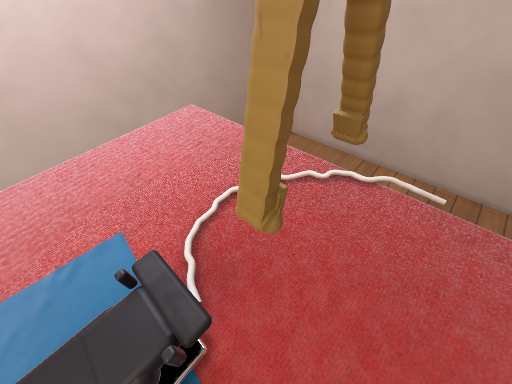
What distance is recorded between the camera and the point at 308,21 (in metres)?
0.10

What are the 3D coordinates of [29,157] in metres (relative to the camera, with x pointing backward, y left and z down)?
(-1.058, 1.125, -0.171)

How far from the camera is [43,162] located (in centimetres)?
110.6

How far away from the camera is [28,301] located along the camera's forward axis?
464 millimetres

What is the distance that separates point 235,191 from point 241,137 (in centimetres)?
30.6

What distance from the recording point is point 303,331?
1.271 feet

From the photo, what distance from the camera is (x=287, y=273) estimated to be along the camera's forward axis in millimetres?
462

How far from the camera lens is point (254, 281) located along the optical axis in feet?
1.50

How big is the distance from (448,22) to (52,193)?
1865 mm

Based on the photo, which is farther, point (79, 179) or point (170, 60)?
point (170, 60)

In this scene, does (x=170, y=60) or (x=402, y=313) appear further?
(x=170, y=60)

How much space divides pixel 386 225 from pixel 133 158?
33.97 inches

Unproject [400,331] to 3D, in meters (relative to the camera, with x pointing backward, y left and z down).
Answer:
(-0.376, -0.255, 0.246)

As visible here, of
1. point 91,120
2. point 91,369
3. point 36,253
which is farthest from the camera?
point 91,120

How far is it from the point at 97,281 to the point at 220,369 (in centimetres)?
33.8

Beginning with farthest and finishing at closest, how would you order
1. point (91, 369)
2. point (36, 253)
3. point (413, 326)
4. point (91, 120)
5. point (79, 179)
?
1. point (91, 120)
2. point (79, 179)
3. point (36, 253)
4. point (413, 326)
5. point (91, 369)

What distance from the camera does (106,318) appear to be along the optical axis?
340mm

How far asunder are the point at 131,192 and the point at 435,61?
162.6cm

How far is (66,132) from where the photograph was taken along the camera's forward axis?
1.12 metres

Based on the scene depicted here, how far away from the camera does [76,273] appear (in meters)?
0.50

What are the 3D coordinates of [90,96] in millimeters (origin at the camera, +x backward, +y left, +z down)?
(-1123, 872, -503)

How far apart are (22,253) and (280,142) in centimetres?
77.3
